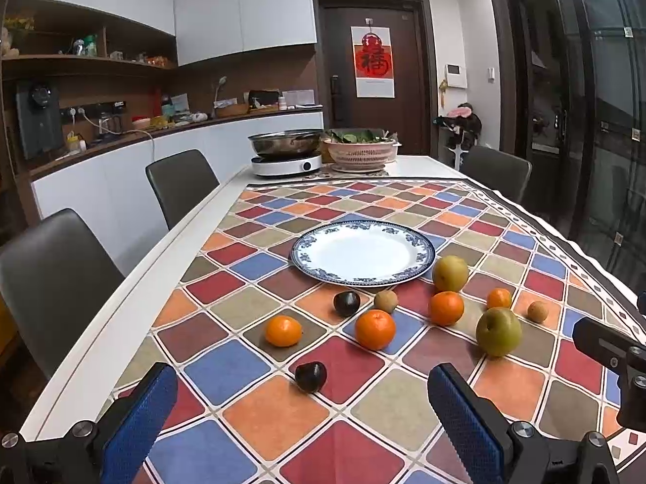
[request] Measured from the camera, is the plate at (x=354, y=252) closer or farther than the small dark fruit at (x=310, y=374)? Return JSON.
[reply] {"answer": "farther"}
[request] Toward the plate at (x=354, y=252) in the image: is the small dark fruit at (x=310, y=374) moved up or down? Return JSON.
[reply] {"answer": "up"}
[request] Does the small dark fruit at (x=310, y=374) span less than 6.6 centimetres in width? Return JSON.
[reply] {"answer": true}
